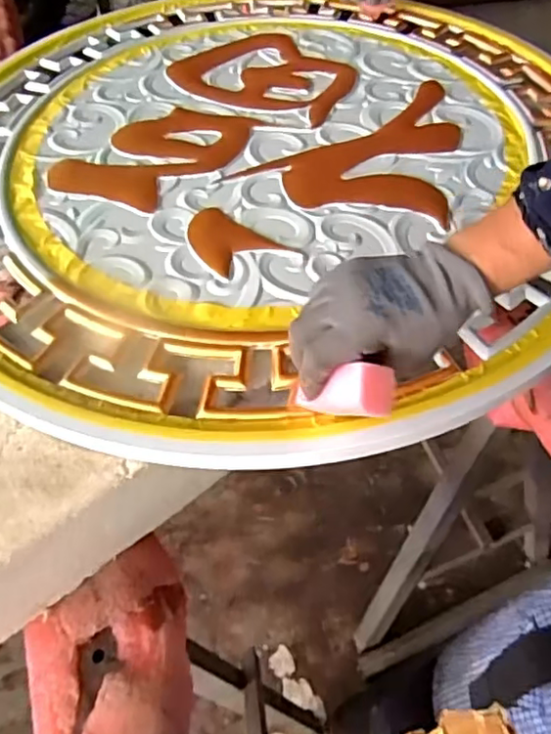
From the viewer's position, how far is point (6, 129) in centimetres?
74.4

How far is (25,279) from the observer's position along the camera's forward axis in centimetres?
58.7

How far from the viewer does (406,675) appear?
1.163 meters

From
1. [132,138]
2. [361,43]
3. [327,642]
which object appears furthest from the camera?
[327,642]

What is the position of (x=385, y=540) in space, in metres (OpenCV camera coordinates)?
(0.229, 0.324, 1.329)

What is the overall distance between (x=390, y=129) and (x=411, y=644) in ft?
2.937

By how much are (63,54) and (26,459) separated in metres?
0.646

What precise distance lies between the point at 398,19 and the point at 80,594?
88.5cm

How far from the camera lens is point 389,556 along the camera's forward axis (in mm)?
1303

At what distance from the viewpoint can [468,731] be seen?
0.315 meters

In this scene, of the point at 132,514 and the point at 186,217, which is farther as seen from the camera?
the point at 186,217

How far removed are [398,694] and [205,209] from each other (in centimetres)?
92.3

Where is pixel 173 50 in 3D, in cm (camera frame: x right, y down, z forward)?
(-15.2, -48.2, 83.9)

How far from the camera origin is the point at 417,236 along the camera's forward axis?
1.912 ft

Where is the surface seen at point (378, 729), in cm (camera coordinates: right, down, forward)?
(17.4, 55.9, 112.6)

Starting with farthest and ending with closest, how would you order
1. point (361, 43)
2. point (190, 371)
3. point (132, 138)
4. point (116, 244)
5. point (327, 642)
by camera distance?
point (327, 642)
point (361, 43)
point (132, 138)
point (116, 244)
point (190, 371)

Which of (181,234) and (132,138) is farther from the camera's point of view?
(132,138)

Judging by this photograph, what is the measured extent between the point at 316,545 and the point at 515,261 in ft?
3.370

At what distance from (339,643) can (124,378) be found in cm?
87.1

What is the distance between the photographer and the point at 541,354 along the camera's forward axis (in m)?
0.477

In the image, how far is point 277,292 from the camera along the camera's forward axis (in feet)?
1.814

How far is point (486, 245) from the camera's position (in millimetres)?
394

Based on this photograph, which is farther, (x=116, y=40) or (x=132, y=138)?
(x=116, y=40)
